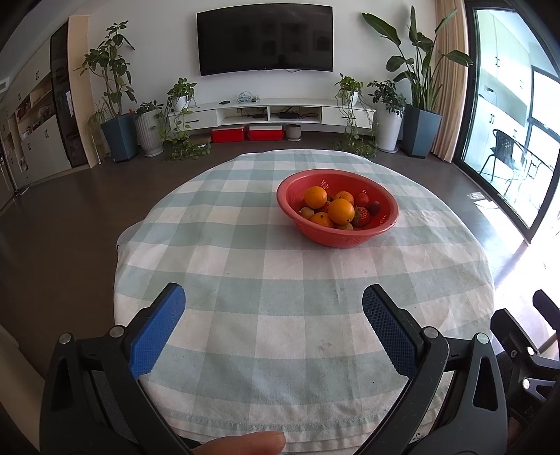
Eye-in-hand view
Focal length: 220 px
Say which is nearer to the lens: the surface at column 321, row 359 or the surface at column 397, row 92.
the surface at column 321, row 359
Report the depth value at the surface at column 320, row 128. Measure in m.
2.23 m
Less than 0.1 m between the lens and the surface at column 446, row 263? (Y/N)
N
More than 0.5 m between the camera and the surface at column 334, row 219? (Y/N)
N
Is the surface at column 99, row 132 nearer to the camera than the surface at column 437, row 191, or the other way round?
the surface at column 437, row 191
